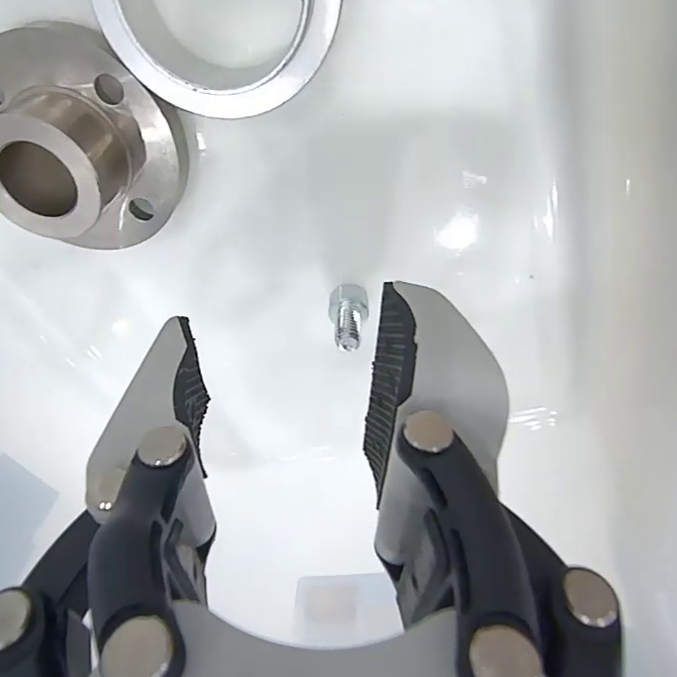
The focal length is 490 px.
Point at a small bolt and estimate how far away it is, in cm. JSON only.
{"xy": [347, 315], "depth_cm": 15.7}
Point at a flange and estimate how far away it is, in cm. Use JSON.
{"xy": [69, 134], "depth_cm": 10.3}
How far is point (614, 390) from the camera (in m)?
0.156
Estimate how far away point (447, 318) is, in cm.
10.7
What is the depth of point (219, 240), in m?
0.148
